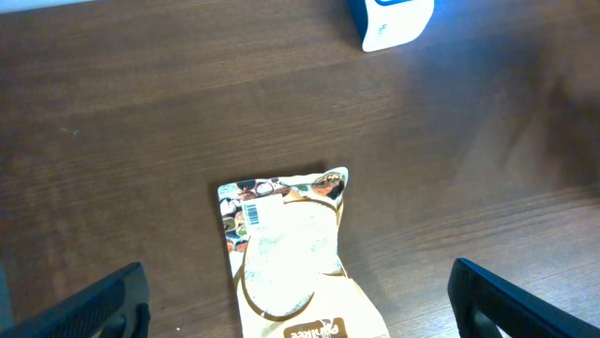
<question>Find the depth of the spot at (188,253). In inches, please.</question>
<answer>around 13.9in</answer>
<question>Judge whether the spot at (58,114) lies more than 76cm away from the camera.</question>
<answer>no</answer>
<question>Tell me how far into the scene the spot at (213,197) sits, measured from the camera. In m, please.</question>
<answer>around 0.366m</answer>
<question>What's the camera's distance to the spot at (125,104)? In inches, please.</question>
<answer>around 14.7in</answer>
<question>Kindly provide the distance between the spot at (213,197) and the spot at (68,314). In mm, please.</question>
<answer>around 308mm</answer>
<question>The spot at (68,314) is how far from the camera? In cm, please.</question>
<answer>around 6.4cm</answer>
